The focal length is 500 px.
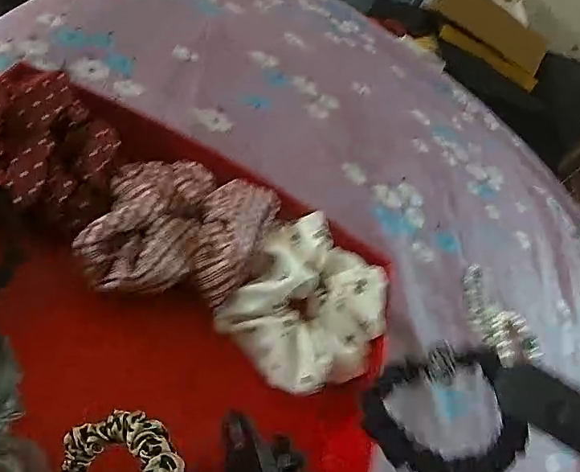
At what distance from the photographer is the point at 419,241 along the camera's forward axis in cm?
39.1

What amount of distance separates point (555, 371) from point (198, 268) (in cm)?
39.0

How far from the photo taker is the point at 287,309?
0.235 metres

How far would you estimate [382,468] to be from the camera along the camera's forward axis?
0.800ft

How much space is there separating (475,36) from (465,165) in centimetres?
94.9

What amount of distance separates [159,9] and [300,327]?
32.0cm

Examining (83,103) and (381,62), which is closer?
(83,103)

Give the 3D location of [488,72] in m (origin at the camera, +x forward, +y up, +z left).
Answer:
(1.308, 0.493, -0.586)

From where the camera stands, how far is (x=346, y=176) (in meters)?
0.383

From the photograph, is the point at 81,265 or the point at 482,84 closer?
the point at 81,265

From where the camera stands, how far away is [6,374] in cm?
14.1

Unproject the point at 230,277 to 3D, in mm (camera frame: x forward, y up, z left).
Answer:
(219, -19, 27)

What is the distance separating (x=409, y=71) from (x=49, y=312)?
591mm

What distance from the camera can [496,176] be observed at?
1.967ft

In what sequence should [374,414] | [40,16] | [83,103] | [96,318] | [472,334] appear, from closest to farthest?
[374,414]
[96,318]
[83,103]
[40,16]
[472,334]

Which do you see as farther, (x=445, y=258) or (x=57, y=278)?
(x=445, y=258)

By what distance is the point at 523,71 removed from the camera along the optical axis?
1.299 m

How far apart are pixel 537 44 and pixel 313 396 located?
4.651 feet

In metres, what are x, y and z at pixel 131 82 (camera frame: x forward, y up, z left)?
(0.316, 0.109, 0.101)

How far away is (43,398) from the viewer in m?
0.165

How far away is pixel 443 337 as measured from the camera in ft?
1.119

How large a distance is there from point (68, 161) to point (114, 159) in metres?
0.025

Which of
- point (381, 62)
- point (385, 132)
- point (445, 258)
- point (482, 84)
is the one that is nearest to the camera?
point (445, 258)
